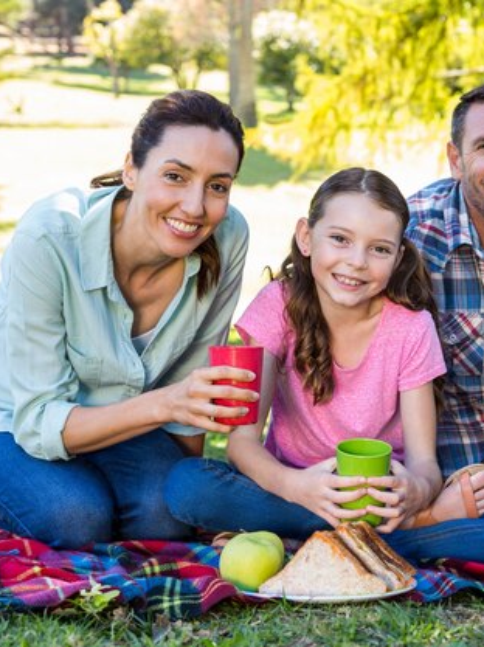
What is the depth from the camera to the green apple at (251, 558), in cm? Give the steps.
Edge pixels: (219, 561), (284, 561)
Real size across the view ≈ 19.7 cm
Size in the image = 284 - 219 = 65 px
Focal length ≈ 1120 px
Depth = focal length * real size / size in the image = 1120 * 19.7 / 65 = 339.4 cm
